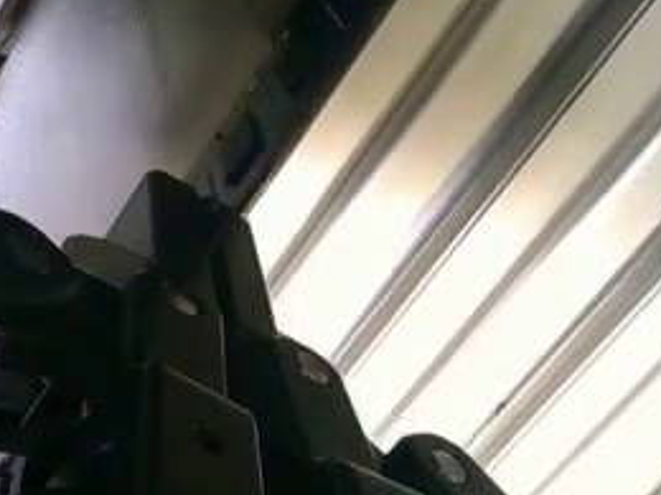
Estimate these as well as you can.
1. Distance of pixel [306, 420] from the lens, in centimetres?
10.9 centimetres.
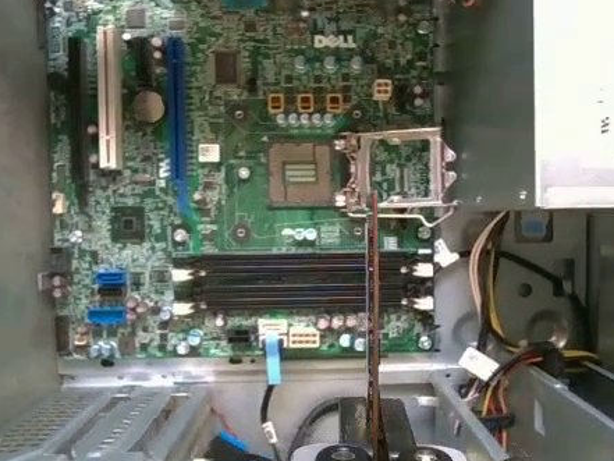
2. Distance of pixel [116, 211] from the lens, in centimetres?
35.7 centimetres.
